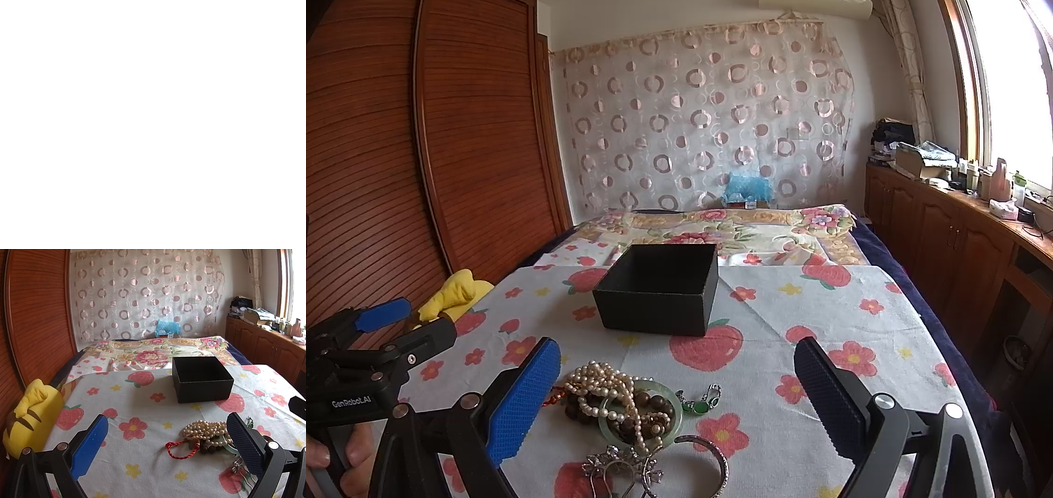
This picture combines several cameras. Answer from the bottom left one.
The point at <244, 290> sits 180.4 cm from the camera.
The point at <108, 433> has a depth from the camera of 25.9 cm.
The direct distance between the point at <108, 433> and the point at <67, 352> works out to 112.7 cm.
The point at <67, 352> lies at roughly 112.1 cm from the camera.
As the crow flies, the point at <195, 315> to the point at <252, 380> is 191.4 cm.
